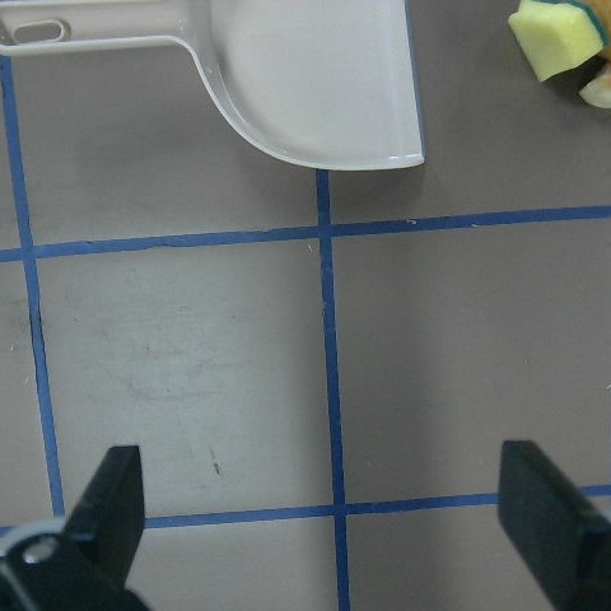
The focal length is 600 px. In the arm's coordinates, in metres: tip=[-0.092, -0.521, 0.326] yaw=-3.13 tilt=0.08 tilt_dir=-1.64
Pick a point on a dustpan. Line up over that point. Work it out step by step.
Dustpan: at (311, 77)
Going straight down, the gripper lands at: (299, 300)
Gap right in the image ≈ 0.011 m
Gap up in the image ≈ 0.172 m
Image right, in the arm's axes = (cos(yaw), sin(yaw)) = (cos(-3.13), sin(-3.13)) = (-1.000, -0.012)
Image up, in the arm's axes = (-sin(yaw), cos(yaw)) = (0.012, -1.000)
Move = gap right × image right + gap up × image up = 0.011 × (-1.000, -0.012) + 0.172 × (0.012, -1.000) = (-0.009, -0.172) m
Target = tip + move = (-0.092, -0.521) + (-0.009, -0.172) = (-0.101, -0.693) m
Length of the move = √((-0.009)² + (-0.172)²) = 0.172 m
Lined up before moving (within 0.02 m)? 0.172 ≥ 0.02, so no
